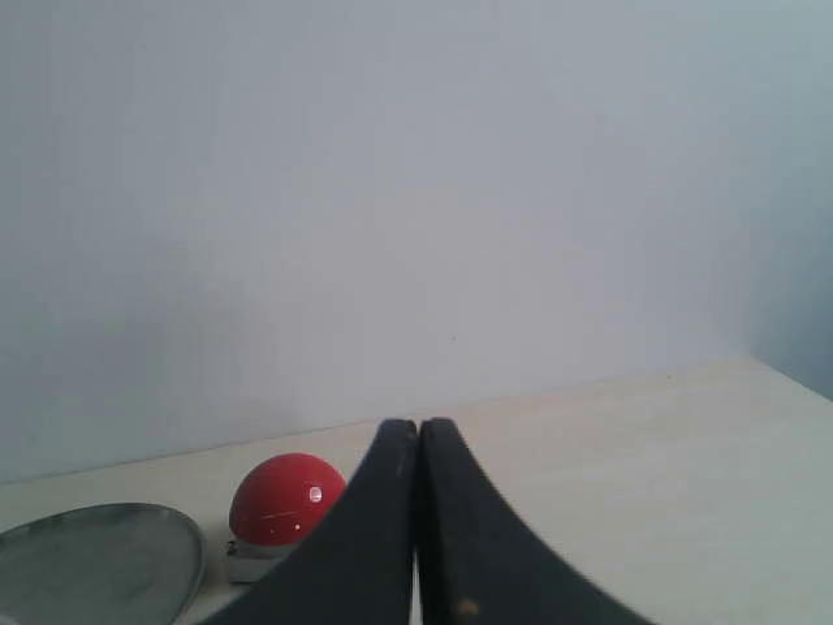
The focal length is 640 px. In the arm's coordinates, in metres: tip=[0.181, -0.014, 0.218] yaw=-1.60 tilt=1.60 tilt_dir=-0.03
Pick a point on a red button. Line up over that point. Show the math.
Red button: pixel (280, 498)
Going straight down, the gripper lands: below the picture
Offset right in the picture ≈ -0.128 m
Offset up in the picture ≈ 0.295 m
Picture right, in the arm's axes = (cos(yaw), sin(yaw)) = (cos(-1.60), sin(-1.60)) = (-0.029, -1.000)
Picture up, in the arm's axes = (-sin(yaw), cos(yaw)) = (1.000, -0.029)
Move = offset right × picture right + offset up × picture up = -0.128 × (-0.029, -1.000) + 0.295 × (1.000, -0.029) = (0.299, 0.119) m
Goal = tip + move = (0.181, -0.014) + (0.299, 0.119) = (0.480, 0.105) m
Length of the move = √(0.299² + 0.119²) = 0.322 m
Already lined up (within 0.02 m)? 0.322 ≥ 0.02, so no
